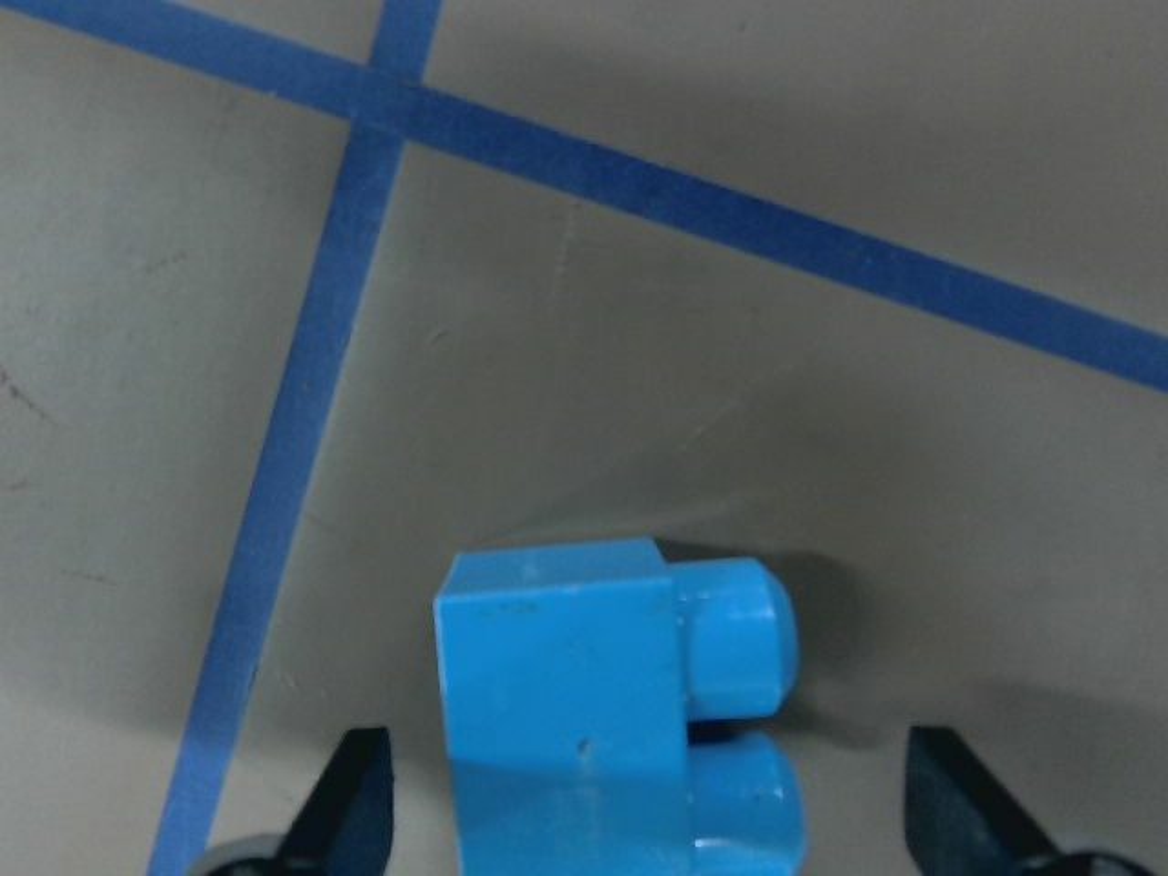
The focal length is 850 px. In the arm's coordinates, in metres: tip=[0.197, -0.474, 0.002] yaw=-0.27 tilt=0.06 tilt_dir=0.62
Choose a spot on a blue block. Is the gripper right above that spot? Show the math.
Blue block: pixel (581, 652)
Where the gripper would land: (654, 744)
Error right in the picture ≈ -0.014 m
Error up in the picture ≈ 0.027 m
Picture right, in the arm's axes = (cos(yaw), sin(yaw)) = (cos(-0.27), sin(-0.27)) = (0.964, -0.267)
Picture up, in the arm's axes = (-sin(yaw), cos(yaw)) = (0.267, 0.964)
Move = error right * picture right + error up * picture up = -0.014 * (0.964, -0.267) + 0.027 * (0.267, 0.964) = (-0.006, 0.030) m
Target = tip + move = (0.197, -0.474) + (-0.006, 0.030) = (0.191, -0.444) m
Distance to move = sqrt((-0.006)^2 + 0.030^2) = 0.031 m
Lined up (within 0.02 m)? 0.031 >= 0.02, so no
